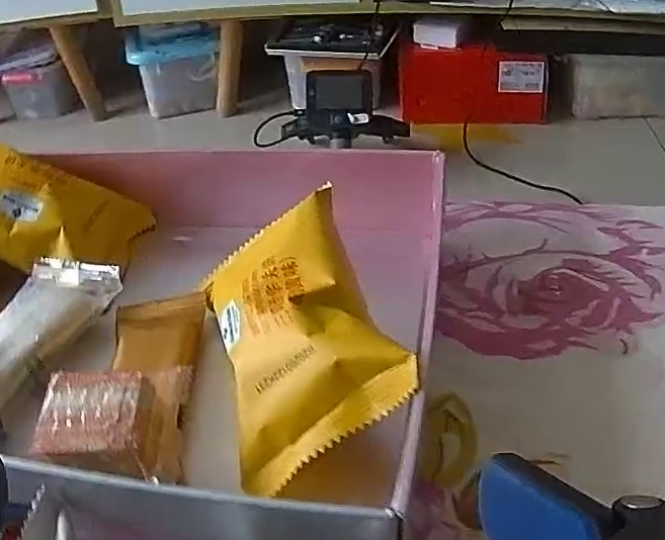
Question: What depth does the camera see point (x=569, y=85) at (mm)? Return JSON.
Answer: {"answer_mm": 1143}

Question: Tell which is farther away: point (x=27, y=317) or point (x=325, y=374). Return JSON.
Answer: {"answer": "point (x=27, y=317)"}

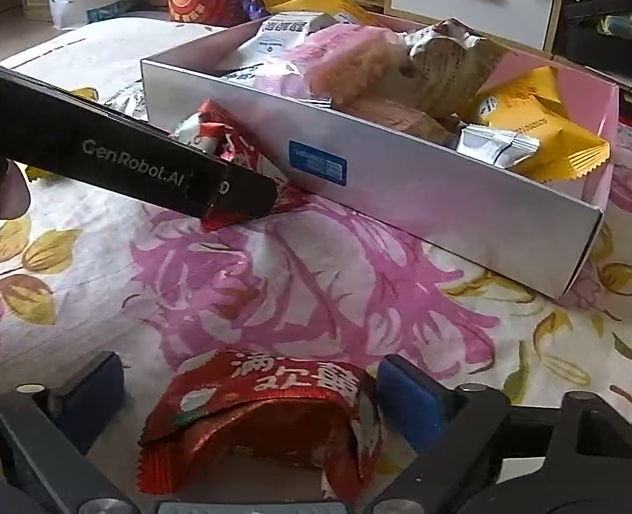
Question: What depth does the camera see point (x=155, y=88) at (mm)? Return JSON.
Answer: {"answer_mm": 270}

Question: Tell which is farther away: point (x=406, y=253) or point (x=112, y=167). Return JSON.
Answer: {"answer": "point (x=406, y=253)"}

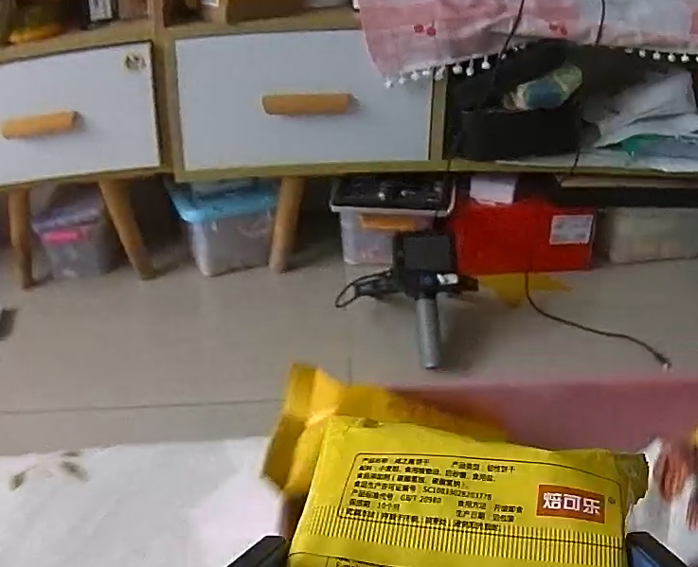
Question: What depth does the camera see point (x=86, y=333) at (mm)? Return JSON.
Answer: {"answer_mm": 1043}

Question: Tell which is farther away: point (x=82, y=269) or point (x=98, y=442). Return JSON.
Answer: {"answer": "point (x=82, y=269)"}

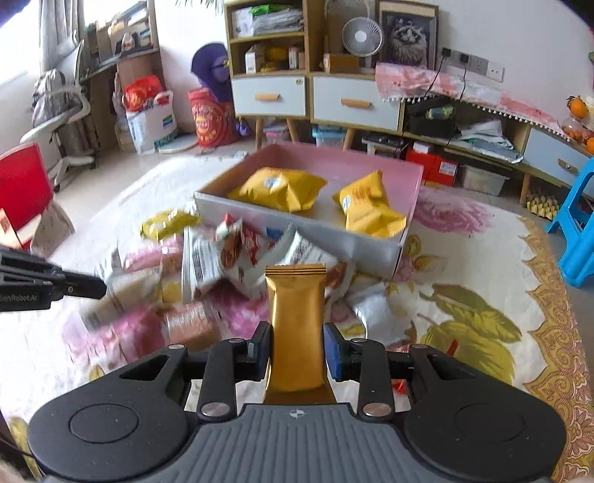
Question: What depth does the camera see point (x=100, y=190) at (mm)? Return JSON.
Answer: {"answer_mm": 1252}

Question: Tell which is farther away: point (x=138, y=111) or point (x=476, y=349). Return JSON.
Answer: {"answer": "point (x=138, y=111)"}

